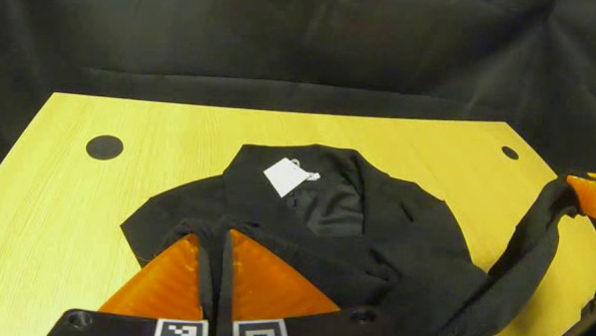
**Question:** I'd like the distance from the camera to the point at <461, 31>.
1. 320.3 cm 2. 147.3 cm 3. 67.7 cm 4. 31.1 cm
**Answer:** 3

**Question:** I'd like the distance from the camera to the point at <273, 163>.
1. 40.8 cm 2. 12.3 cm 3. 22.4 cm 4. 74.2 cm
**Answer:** 1

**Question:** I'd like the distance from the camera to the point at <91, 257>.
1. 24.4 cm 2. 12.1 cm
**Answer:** 1

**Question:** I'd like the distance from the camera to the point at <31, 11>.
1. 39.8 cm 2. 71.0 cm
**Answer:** 1

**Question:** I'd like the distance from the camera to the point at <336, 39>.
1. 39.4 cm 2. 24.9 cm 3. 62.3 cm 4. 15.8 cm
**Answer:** 3

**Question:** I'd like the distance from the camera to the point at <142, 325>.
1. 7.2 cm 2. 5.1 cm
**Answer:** 1

